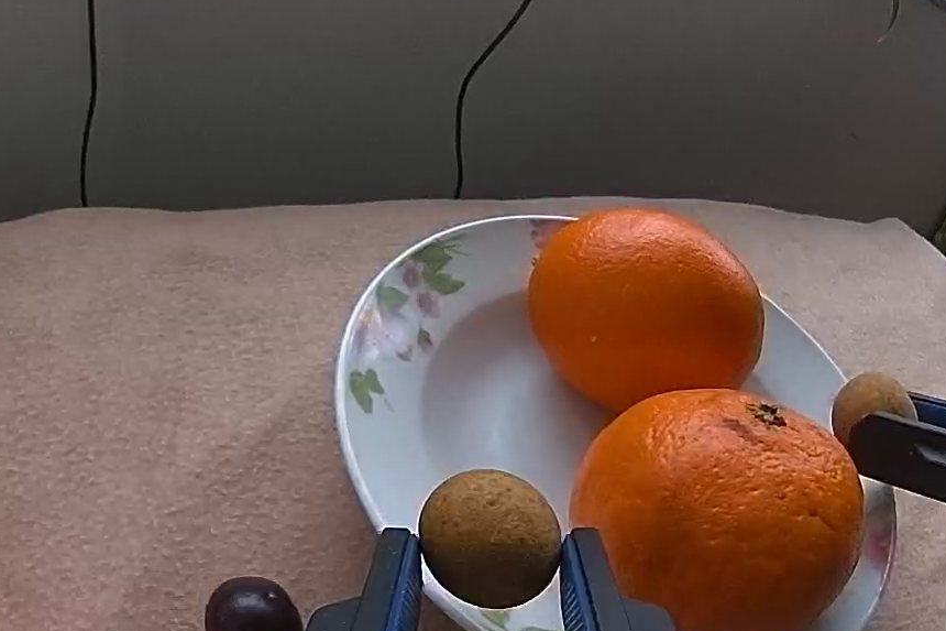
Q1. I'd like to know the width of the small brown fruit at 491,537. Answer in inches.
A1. 1.0 inches

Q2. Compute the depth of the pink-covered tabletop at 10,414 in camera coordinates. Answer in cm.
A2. 16.9 centimetres

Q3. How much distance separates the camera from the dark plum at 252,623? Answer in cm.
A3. 13.6 centimetres

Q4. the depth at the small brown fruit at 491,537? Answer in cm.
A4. 11.1 centimetres

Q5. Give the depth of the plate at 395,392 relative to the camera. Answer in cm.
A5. 18.5 centimetres

